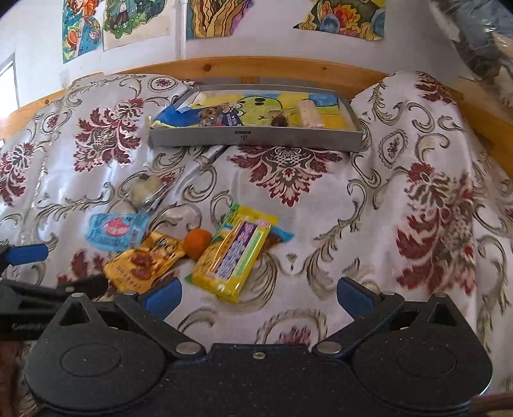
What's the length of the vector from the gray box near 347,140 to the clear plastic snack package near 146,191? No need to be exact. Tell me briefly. The distance is about 300 mm.
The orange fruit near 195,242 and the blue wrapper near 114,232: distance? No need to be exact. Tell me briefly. 123 mm
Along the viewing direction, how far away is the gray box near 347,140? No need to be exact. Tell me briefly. Around 334 mm.
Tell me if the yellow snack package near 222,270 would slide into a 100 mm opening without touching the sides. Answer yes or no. Yes
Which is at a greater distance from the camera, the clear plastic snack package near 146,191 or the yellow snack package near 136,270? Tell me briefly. I think the clear plastic snack package.
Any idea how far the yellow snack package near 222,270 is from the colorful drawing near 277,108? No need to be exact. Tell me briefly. They're about 386 mm apart.
